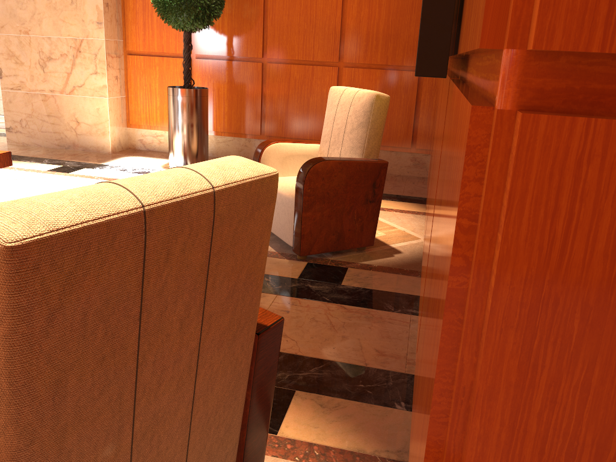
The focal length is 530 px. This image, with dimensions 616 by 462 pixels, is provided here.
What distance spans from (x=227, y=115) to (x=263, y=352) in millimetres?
4819

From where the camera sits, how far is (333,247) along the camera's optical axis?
10.3ft

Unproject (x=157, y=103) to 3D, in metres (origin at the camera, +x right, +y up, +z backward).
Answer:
(-1.67, 1.18, -5.90)

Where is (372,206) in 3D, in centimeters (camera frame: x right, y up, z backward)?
(38, 2, -320)

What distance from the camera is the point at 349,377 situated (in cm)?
200

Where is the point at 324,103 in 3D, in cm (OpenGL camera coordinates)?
(17, 110, -549)

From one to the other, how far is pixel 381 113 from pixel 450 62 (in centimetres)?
113

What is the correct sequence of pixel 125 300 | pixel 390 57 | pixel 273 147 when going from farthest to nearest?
1. pixel 390 57
2. pixel 273 147
3. pixel 125 300

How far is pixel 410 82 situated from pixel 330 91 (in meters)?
1.97

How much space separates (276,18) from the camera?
5373 mm

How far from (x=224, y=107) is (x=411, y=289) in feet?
11.8

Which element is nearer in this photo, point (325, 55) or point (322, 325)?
point (322, 325)

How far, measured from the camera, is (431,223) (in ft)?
4.78

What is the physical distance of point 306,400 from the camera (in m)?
1.86

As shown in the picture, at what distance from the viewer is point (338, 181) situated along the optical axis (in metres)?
3.04

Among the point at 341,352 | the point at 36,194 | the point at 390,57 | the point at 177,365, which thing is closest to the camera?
the point at 177,365

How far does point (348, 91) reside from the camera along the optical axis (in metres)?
3.36

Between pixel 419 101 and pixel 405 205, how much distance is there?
1.40m

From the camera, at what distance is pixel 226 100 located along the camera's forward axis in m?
5.71

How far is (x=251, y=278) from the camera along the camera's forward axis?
1.05m

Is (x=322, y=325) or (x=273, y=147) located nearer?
(x=322, y=325)

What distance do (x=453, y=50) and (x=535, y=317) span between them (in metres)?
0.84

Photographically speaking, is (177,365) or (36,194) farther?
(36,194)
